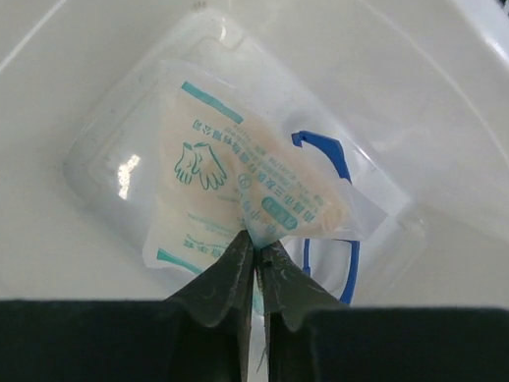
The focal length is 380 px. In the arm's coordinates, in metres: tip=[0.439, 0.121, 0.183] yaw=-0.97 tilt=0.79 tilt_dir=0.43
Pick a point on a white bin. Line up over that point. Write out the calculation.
White bin: pixel (399, 40)
Where the gripper would land: (224, 196)
Offset right in the image ≈ 0.068 m
Offset up in the image ≈ 0.085 m
Image right, in the arm's axes = (cos(yaw), sin(yaw)) = (cos(-0.97), sin(-0.97)) = (0.565, -0.825)
Image up, in the arm's axes = (-sin(yaw), cos(yaw)) = (0.825, 0.565)
Move = offset right × image right + offset up × image up = 0.068 × (0.565, -0.825) + 0.085 × (0.825, 0.565) = (0.109, -0.008) m
Goal = tip + move = (0.439, 0.121) + (0.109, -0.008) = (0.548, 0.113) m
Length of the move = √(0.109² + (-0.008)²) = 0.109 m
Lined up before moving (within 0.02 m)? 0.109 ≥ 0.02, so no
